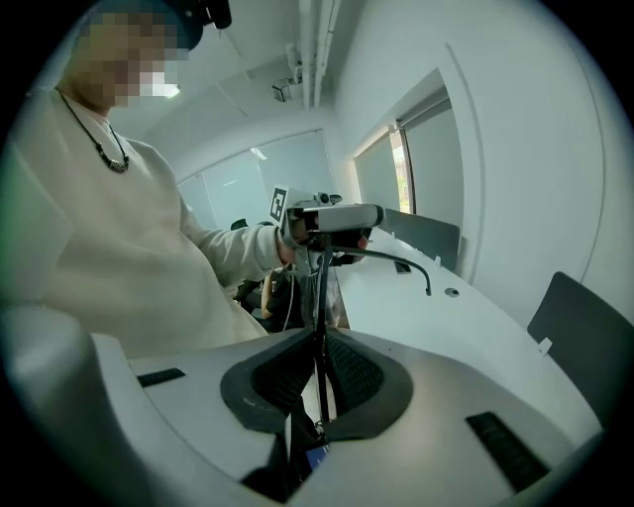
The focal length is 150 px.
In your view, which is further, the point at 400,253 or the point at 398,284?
the point at 400,253

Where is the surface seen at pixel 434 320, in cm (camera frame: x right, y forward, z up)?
(42.4, 44.4, -24.5)

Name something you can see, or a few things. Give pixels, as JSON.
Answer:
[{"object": "glasses", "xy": [322, 296]}]

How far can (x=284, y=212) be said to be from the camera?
8.62 inches

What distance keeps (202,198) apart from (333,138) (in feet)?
8.466

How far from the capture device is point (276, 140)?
207.6cm

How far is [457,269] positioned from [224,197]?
317.0 centimetres

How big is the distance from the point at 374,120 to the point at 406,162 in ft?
1.592

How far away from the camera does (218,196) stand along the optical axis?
7.540ft

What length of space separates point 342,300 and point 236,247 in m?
0.561

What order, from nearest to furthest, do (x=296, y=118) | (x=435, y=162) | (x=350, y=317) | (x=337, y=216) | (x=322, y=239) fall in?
(x=337, y=216)
(x=322, y=239)
(x=350, y=317)
(x=435, y=162)
(x=296, y=118)

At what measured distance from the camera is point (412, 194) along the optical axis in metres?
1.173

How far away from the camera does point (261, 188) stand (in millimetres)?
2340

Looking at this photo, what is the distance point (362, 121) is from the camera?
1.240 meters

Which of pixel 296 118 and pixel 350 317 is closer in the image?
pixel 350 317

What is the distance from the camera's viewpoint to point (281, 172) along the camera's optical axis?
2.286m

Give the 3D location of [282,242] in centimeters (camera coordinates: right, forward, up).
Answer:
(-6.6, 26.4, 2.2)

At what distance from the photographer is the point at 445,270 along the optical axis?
0.657 m
